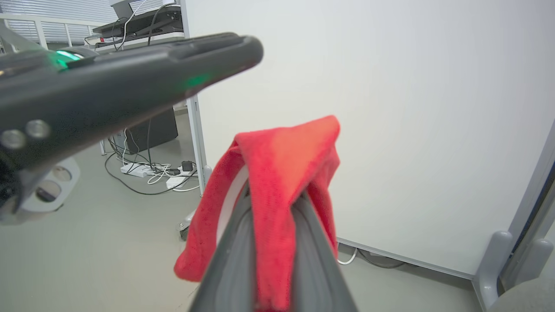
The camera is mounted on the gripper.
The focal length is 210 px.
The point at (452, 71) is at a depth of 0.45 m.
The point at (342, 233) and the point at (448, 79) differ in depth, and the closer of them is the point at (448, 79).
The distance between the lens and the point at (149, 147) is 1.88 m.
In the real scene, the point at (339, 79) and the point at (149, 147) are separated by 1.85 m, point to point.
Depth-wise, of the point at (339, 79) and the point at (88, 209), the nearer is the point at (339, 79).
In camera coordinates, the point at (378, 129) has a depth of 0.56 m.
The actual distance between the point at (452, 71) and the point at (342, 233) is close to 0.55 m.
